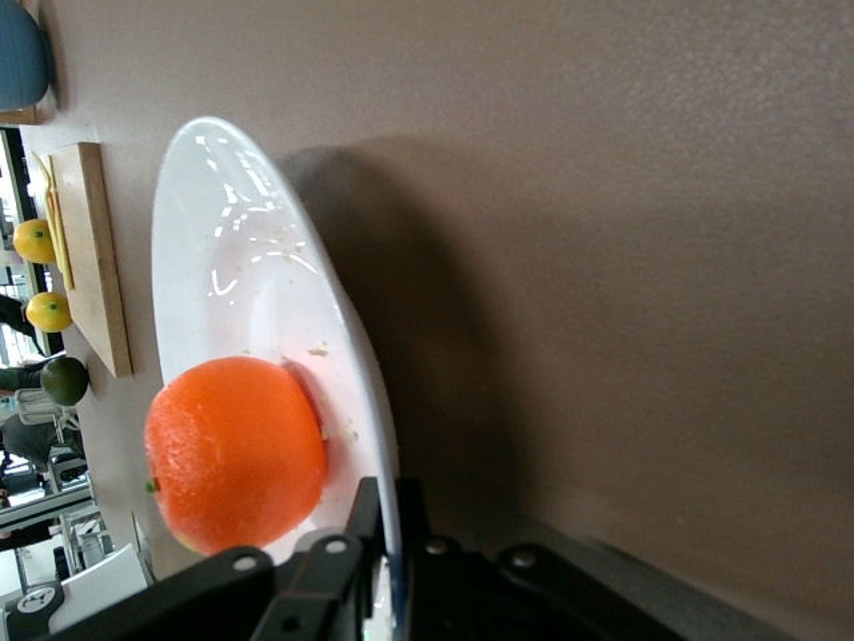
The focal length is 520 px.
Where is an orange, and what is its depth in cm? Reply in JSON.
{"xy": [235, 454], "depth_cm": 17.4}
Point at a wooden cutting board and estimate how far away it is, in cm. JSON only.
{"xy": [78, 172], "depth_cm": 50.7}
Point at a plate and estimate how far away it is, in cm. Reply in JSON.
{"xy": [244, 281], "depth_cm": 22.3}
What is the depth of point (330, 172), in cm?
18.1
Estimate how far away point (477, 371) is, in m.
0.142
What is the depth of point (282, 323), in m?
0.213
